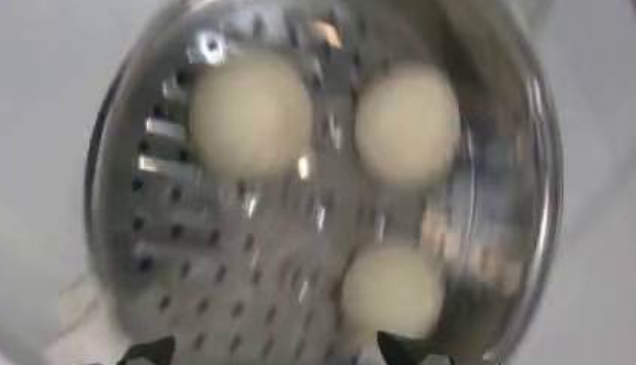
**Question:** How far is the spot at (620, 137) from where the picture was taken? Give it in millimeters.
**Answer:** 720 mm

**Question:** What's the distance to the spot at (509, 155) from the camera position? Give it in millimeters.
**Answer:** 357 mm

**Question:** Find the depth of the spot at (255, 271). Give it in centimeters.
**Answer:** 32.7 cm

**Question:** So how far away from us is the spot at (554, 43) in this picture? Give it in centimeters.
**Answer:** 66.2 cm

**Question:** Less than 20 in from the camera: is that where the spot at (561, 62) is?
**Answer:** no

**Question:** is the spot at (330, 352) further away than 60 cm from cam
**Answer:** no

